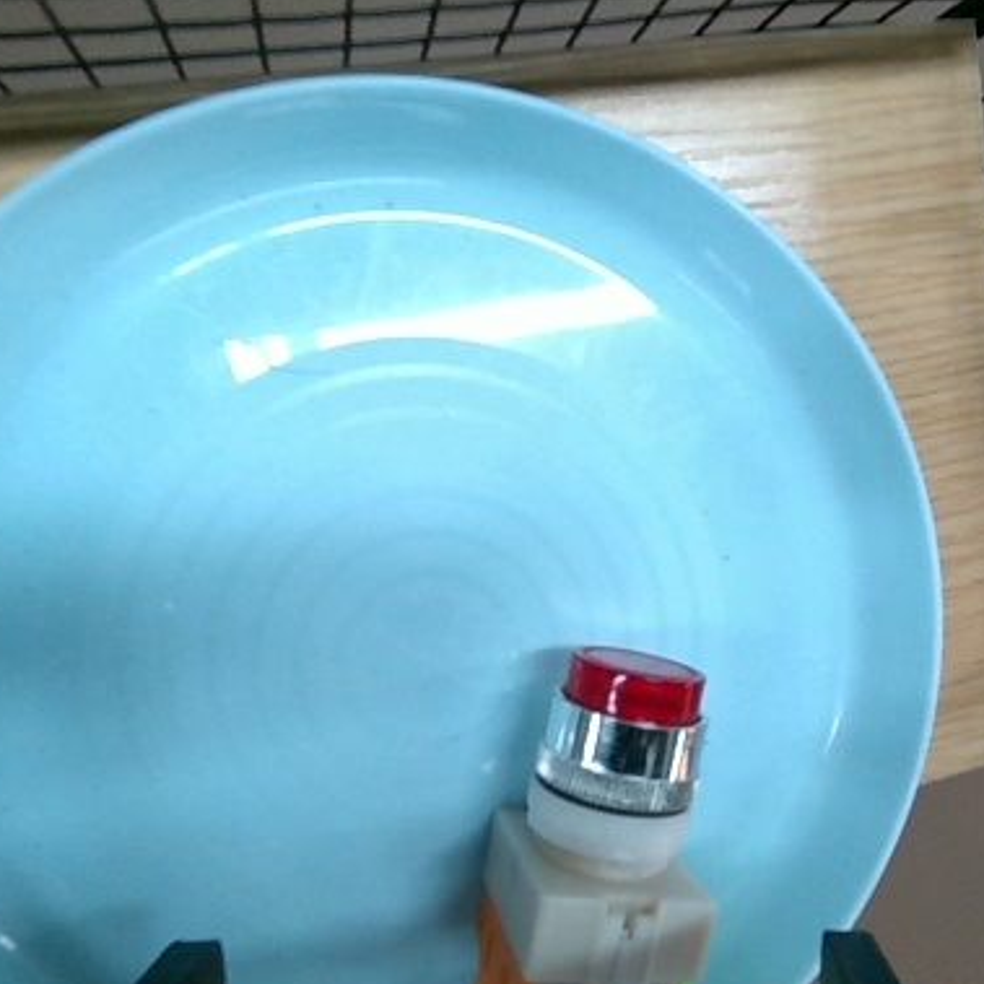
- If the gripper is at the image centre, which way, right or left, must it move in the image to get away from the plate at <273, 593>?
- right
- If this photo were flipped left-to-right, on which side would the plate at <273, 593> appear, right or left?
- right
